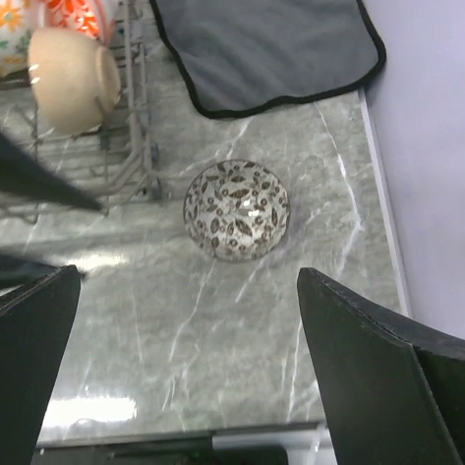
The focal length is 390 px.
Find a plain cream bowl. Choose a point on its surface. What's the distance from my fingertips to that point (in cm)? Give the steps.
Where the fingertips would meet: pixel (186, 275), depth ≈ 14.9 cm
Plain cream bowl: pixel (73, 71), depth ≈ 38.6 cm
Forward = object depth - fingertip depth = 38.6 - 14.9 = 23.7 cm
Right of the fingertips ≈ -12.2 cm
Down from the fingertips ≈ -17.5 cm
Straight-line distance = sqrt(forward^2 + right^2 + down^2) = sqrt(23.7^2 + (-12.2)^2 + (-17.5)^2) = 31.9 cm
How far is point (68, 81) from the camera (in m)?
0.386
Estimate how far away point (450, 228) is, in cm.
39.8
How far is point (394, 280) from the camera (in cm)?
45.9
